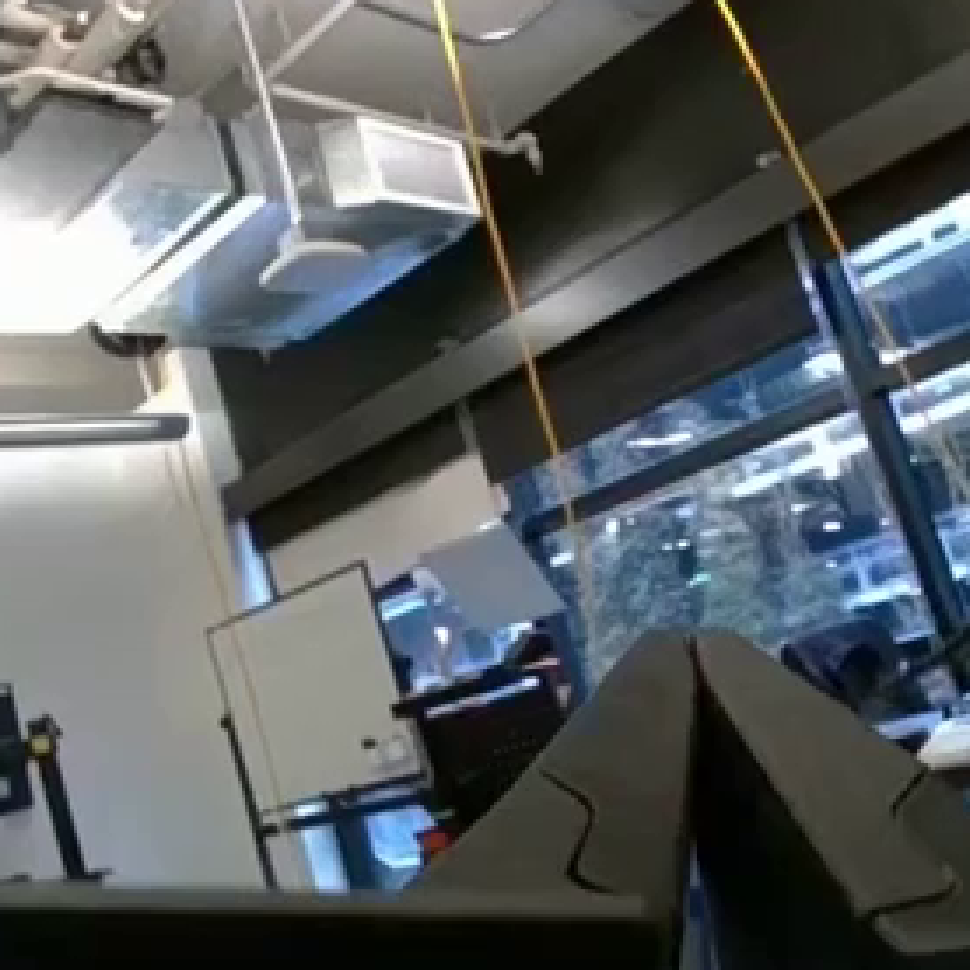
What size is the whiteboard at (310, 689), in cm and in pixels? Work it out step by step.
True span ~ 77.4 cm
Edge pixels: (283, 597), (339, 788)
Span in the image = sqrt((339 - 283)**2 + (788 - 597)**2) = 199 px
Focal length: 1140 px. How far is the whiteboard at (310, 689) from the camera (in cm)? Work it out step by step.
Distance from the camera = focal length * true span / span in the image = 1140 * 77.4 / 199 = 443.4 cm
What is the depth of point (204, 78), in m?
3.359
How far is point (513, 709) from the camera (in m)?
2.502
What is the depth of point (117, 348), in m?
4.784
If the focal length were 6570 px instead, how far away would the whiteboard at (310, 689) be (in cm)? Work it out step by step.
Distance from the camera = focal length * true span / span in the image = 6570 * 77.4 / 199 = 2555.4 cm
